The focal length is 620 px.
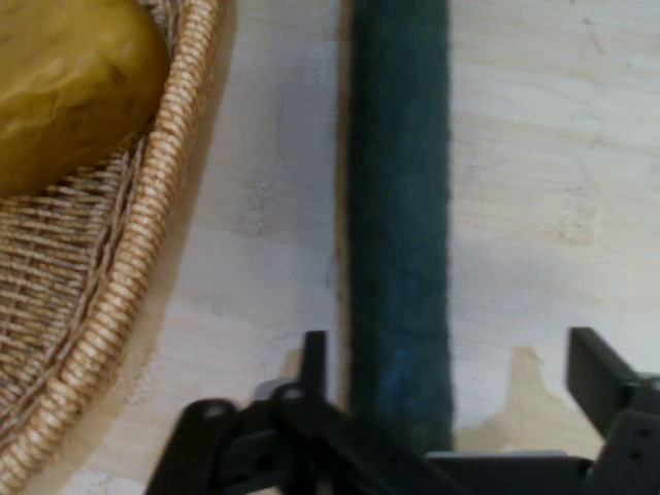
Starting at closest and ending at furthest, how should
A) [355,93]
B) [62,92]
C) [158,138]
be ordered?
[158,138]
[62,92]
[355,93]

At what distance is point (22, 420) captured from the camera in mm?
217

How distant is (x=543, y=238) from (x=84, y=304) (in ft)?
0.567

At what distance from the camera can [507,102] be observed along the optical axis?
257mm

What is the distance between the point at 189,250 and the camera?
0.800ft

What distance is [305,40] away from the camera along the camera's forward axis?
0.271m

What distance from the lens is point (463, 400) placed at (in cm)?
22.1

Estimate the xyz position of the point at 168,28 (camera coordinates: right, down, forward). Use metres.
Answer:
(-0.067, -0.090, 0.260)

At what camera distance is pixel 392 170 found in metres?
0.250

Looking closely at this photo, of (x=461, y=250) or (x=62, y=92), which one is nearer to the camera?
(x=62, y=92)

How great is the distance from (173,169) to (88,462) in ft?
0.376

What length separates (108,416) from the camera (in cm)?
22.5

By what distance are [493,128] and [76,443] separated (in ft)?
0.648

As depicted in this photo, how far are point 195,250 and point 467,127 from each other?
120 mm

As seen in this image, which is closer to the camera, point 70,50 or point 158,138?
point 158,138

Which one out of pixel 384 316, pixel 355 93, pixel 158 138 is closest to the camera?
pixel 158 138

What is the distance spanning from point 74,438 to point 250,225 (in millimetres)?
99

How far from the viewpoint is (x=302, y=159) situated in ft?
0.833

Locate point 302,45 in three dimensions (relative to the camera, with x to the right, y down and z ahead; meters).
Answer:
(-0.012, -0.087, 0.270)

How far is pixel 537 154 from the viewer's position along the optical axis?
0.817 feet

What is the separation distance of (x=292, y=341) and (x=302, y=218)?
0.049 meters

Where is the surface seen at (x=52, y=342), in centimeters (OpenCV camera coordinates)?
(-10.1, 3.5, 22.8)
